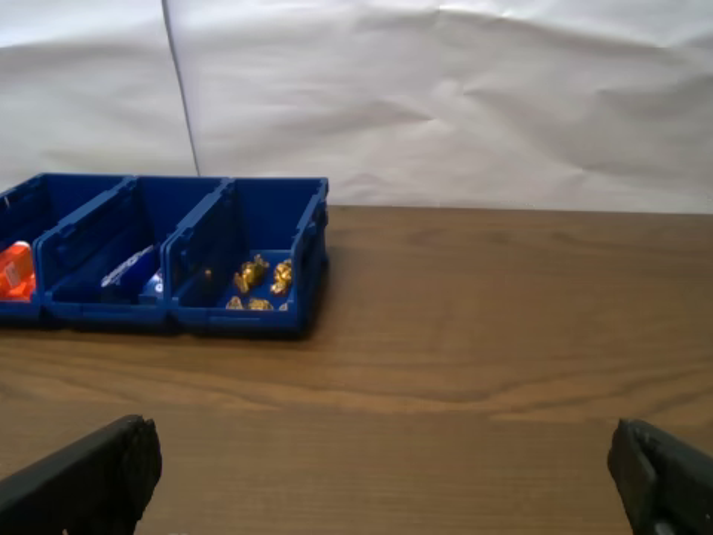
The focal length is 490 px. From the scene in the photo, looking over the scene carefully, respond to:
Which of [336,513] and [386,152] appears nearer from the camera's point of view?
[336,513]

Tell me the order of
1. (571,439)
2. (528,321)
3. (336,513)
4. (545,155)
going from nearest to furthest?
1. (336,513)
2. (571,439)
3. (528,321)
4. (545,155)

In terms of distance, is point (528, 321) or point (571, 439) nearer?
point (571, 439)

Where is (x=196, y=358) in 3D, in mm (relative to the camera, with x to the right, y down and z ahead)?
(-120, 69, 376)

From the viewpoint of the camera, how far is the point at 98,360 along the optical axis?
0.38 metres

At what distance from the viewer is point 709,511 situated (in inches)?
2.66

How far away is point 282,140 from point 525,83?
279 millimetres

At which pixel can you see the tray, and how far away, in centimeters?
[275, 201], 48.6 centimeters

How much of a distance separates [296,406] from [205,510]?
84 mm

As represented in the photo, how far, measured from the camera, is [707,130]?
1.657 ft

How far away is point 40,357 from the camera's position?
0.39 meters

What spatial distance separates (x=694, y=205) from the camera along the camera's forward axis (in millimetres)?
549

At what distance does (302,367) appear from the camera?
36.1cm

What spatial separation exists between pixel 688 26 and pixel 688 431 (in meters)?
0.40

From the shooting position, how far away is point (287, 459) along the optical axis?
29.2cm

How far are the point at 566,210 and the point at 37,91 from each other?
642mm

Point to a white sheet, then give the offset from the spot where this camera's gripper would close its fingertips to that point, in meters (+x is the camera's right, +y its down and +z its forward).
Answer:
(511, 104), offset (0.163, -0.210, 0.423)

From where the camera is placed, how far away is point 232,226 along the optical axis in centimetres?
46.8

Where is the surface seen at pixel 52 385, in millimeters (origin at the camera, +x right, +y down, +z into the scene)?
(-215, 84, 358)
